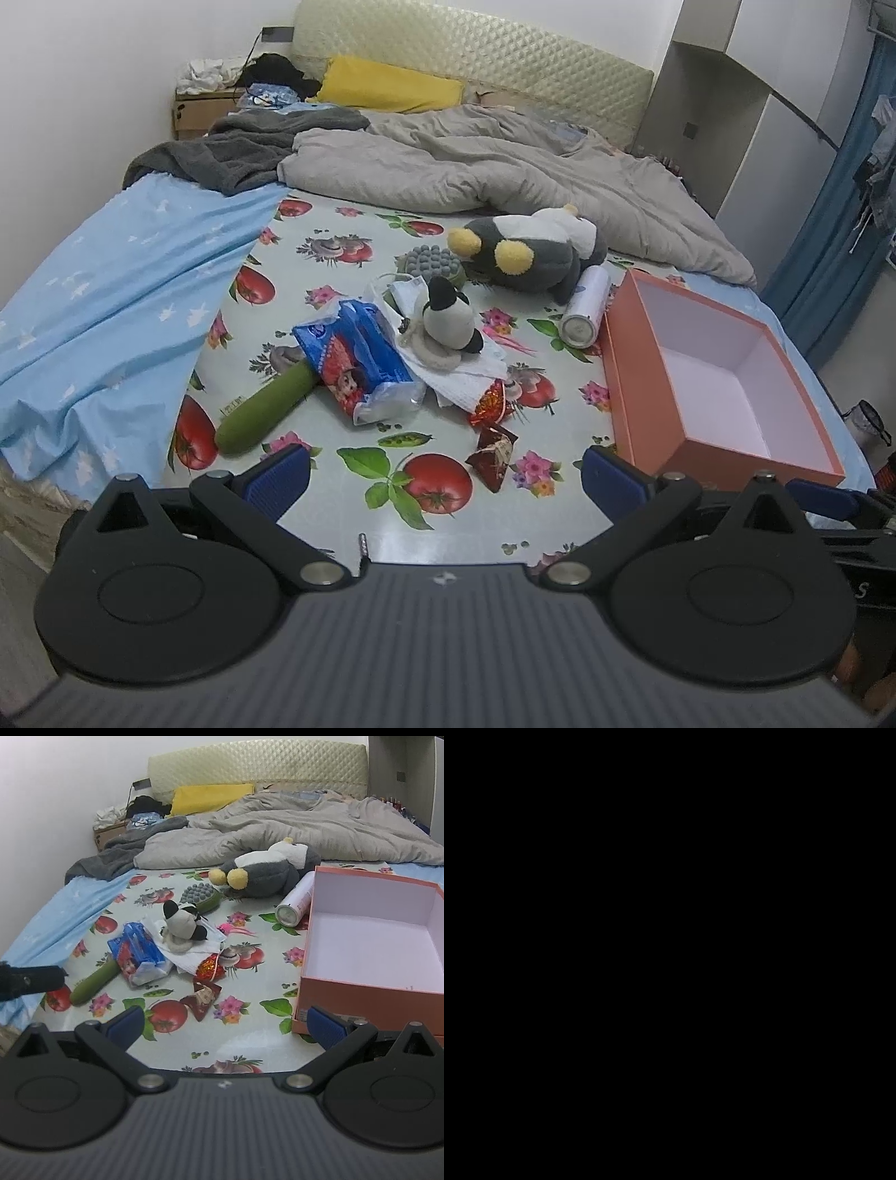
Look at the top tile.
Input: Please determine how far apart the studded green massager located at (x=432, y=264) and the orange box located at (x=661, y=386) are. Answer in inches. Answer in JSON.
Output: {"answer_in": 14.2}
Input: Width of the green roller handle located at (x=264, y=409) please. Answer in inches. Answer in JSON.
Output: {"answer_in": 1.5}
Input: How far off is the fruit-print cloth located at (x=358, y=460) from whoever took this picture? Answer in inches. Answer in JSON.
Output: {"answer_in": 15.4}
